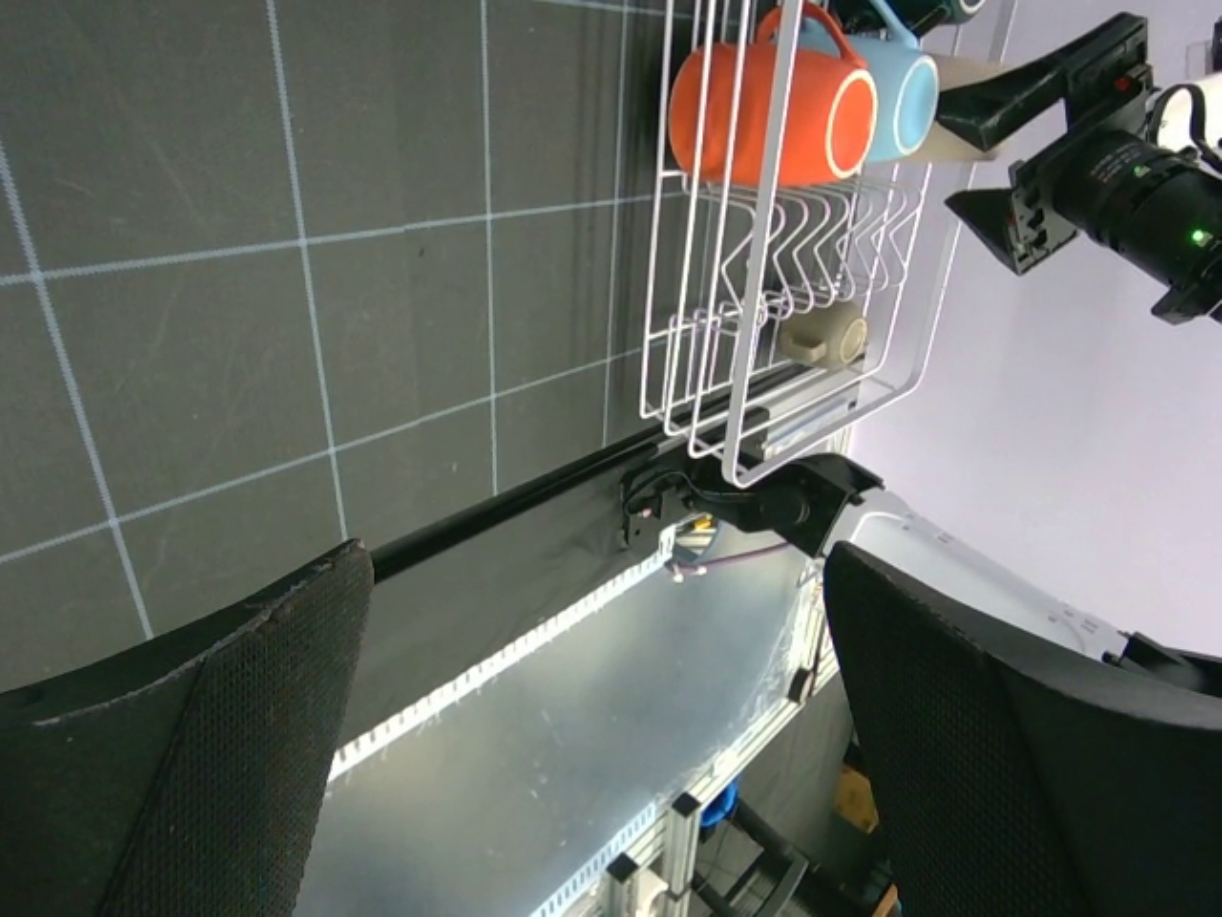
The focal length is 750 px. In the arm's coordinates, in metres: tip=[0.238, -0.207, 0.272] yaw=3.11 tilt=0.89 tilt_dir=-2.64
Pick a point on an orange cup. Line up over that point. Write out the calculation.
Orange cup: pixel (833, 96)
Going straight down, the gripper lands at: (136, 310)
Offset right in the picture ≈ 0.320 m
Offset up in the picture ≈ 0.077 m
Picture right, in the arm's axes = (cos(yaw), sin(yaw)) = (cos(3.11), sin(3.11)) = (-1.000, 0.032)
Picture up, in the arm's axes = (-sin(yaw), cos(yaw)) = (-0.032, -1.000)
Move = offset right * picture right + offset up * picture up = 0.320 * (-1.000, 0.032) + 0.077 * (-0.032, -1.000) = (-0.322, -0.067) m
New position = tip + move = (0.238, -0.207) + (-0.322, -0.067) = (-0.084, -0.274) m
Distance to move = sqrt((-0.322)^2 + (-0.067)^2) = 0.329 m
Lined up already (within 0.02 m)? 0.329 >= 0.02, so no
